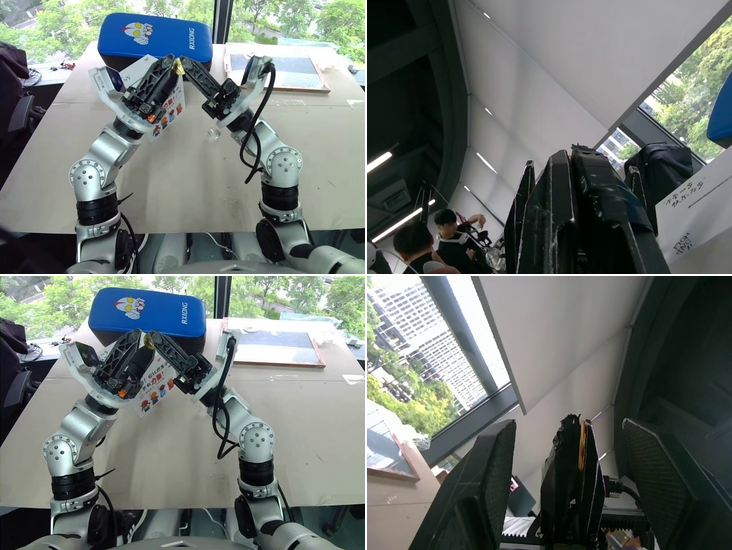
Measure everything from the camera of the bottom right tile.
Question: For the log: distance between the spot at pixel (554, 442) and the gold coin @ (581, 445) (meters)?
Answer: 0.015 meters

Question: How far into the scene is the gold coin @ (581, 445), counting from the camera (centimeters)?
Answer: 10.7 centimeters

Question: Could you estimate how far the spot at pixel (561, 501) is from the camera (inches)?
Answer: 4.3 inches

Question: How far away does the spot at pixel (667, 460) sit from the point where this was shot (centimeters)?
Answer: 6.7 centimeters

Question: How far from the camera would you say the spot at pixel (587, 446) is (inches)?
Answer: 4.2 inches

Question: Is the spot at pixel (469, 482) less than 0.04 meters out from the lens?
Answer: no

